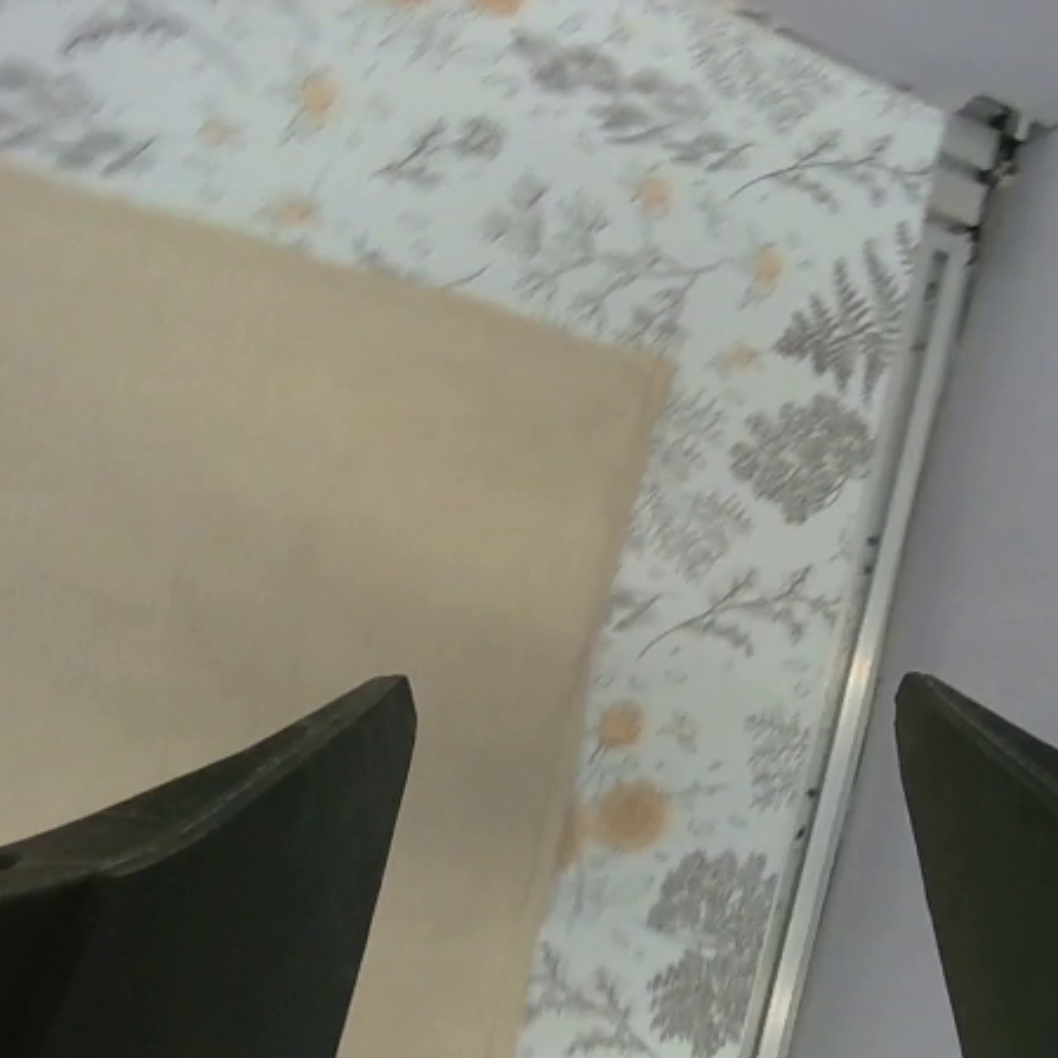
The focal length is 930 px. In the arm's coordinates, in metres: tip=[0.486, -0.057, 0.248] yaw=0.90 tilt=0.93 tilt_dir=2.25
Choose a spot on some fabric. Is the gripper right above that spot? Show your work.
Fabric: at (227, 481)
Spot straight below the gripper: (500, 638)
Error right in the picture ≈ -0.103 m
Error up in the picture ≈ 0.060 m
Picture right, in the arm's axes = (cos(yaw), sin(yaw)) = (cos(0.90), sin(0.90)) = (0.622, 0.783)
Picture up, in the arm's axes = (-sin(yaw), cos(yaw)) = (-0.783, 0.622)
Move = error right · picture right + error up · picture up = -0.103 · (0.622, 0.783) + 0.060 · (-0.783, 0.622) = (-0.111, -0.043) m
Target = tip + move = (0.486, -0.057) + (-0.111, -0.043) = (0.375, -0.100) m
Length of the move = √((-0.111)² + (-0.043)²) = 0.119 m
Lined up (within 0.02 m)? 0.119 ≥ 0.02, so no
